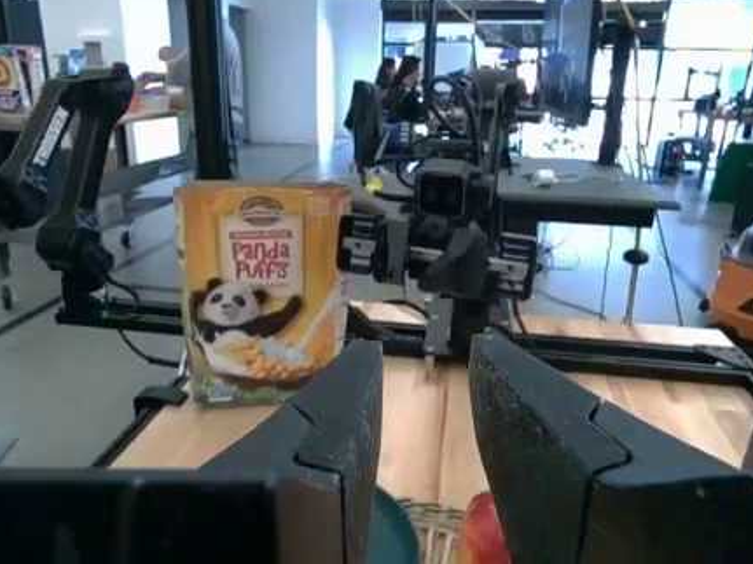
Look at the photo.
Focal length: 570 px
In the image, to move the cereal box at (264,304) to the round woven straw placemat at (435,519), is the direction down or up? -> down
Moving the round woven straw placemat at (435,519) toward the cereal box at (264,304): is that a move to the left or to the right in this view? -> left
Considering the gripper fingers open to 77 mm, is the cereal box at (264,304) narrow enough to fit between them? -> no
